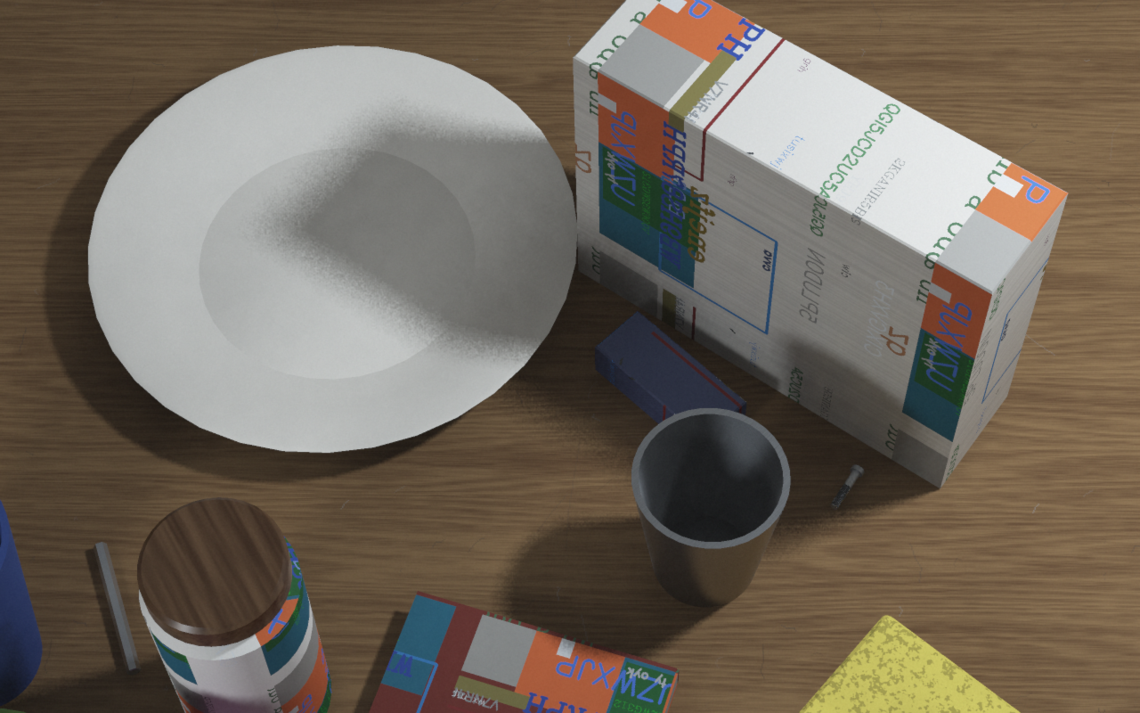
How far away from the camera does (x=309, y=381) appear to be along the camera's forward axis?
41.09 inches

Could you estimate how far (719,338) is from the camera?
1.04 m

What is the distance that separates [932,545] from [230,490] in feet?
1.05

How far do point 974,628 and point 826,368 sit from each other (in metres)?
0.13

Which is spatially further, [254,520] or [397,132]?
[397,132]

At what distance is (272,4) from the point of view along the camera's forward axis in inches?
45.98

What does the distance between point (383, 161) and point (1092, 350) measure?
357 mm

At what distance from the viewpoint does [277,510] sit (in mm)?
1014

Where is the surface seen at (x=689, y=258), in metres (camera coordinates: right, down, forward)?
(0.054, -0.044, 1.001)

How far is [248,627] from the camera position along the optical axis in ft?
2.77

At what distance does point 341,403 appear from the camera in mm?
1031

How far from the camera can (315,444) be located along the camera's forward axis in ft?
3.30

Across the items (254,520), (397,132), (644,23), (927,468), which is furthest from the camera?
(397,132)

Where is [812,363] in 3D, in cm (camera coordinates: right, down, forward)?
(10.9, 0.3, 100.1)

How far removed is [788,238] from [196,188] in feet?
1.05

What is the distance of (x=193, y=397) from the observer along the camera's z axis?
1.02m

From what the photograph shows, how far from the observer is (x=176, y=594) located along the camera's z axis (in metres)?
0.84

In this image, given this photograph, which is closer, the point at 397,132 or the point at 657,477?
the point at 657,477

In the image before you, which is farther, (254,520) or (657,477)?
(657,477)

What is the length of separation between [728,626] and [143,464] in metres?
0.28

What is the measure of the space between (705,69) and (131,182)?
12.33 inches

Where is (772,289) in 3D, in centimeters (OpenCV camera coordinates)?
(8.9, -2.9, 97.5)

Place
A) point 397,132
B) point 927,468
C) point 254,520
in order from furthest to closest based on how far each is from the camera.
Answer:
point 397,132, point 927,468, point 254,520
